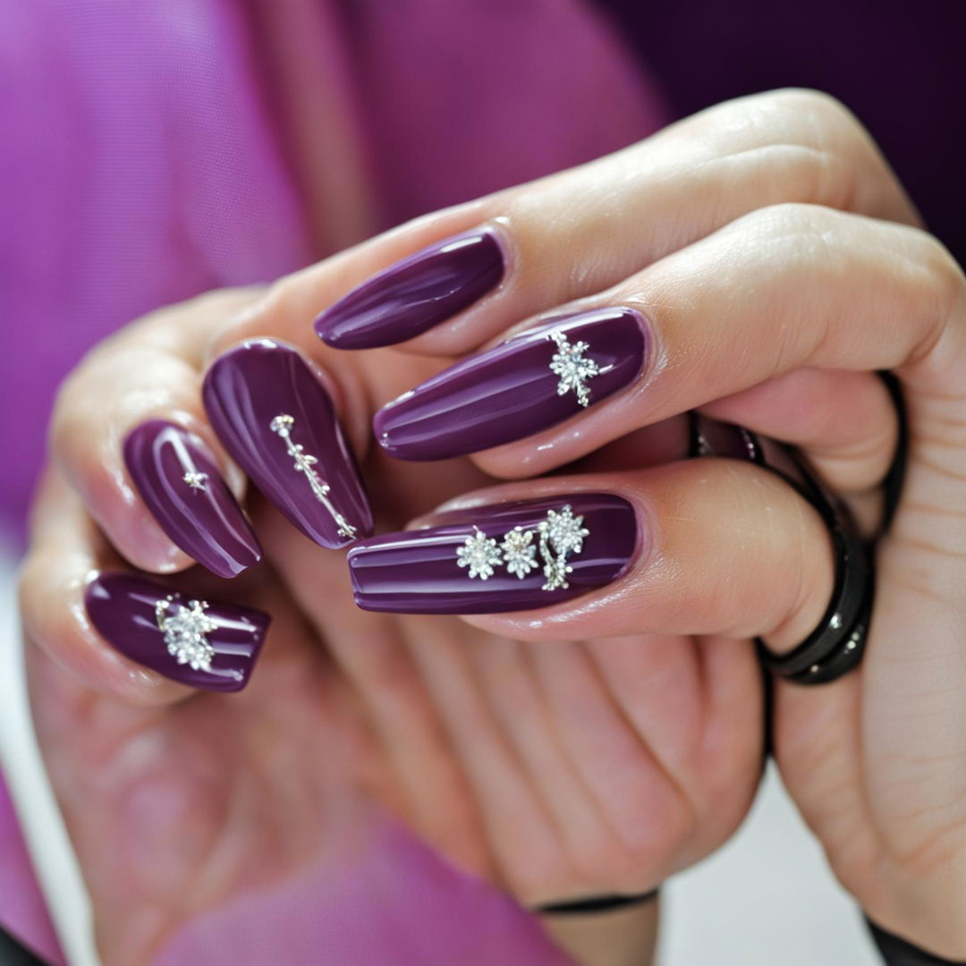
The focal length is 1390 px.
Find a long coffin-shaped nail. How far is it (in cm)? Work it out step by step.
Location: (499, 556)
Edge pixels: (354, 582), (639, 530)
Span in pixels = √((639 − 354)² + (582 − 530)²) = 290 px
Actual span ≈ 2.9 cm
Depth = focal length × actual span ÷ span in pixels = 1390 × 2.9 ÷ 290 = 13.9 cm
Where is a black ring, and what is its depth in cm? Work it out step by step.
Location: (847, 547)
Edge pixels: (741, 426), (853, 665)
Span in pixels = √((853 − 741)² + (665 − 426)²) = 264 px
Actual span ≈ 2.9 cm
Depth = focal length × actual span ÷ span in pixels = 1390 × 2.9 ÷ 264 = 15.3 cm
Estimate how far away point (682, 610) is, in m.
0.140
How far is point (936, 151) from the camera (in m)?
0.187
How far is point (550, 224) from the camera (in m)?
0.137
